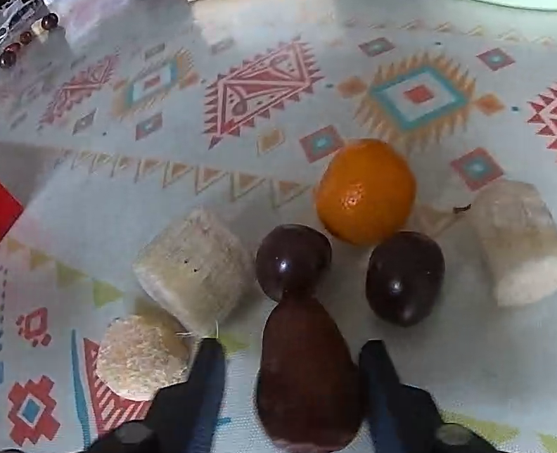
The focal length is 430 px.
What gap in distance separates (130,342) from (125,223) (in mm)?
82

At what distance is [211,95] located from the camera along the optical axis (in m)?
0.251

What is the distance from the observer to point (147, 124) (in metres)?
0.252

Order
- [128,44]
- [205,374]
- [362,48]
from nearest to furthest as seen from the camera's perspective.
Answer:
[205,374], [362,48], [128,44]

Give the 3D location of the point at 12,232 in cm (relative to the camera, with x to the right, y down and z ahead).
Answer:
(-16.4, 0.3, 23.0)

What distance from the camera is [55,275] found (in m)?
0.194

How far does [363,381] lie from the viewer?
104 mm

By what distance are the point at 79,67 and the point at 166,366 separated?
34.5cm

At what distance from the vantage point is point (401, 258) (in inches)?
4.73

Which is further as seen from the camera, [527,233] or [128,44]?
[128,44]

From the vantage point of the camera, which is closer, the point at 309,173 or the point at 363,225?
the point at 363,225

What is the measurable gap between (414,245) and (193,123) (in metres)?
0.158

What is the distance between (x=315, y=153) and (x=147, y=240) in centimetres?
8.6

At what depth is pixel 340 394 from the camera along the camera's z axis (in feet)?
0.327

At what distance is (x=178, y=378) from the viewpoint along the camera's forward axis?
13.3 cm

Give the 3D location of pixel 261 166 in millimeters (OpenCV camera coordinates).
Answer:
(-8, -28, 198)

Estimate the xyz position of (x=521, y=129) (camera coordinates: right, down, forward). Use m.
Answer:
(0.109, -0.044, 0.169)

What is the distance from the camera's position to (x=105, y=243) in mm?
196

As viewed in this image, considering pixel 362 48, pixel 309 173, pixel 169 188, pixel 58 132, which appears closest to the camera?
pixel 309 173

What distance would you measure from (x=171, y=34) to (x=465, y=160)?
27.9 centimetres

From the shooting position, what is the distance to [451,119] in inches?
7.25

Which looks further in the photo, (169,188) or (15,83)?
(15,83)

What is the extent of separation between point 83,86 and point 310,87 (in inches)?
8.40
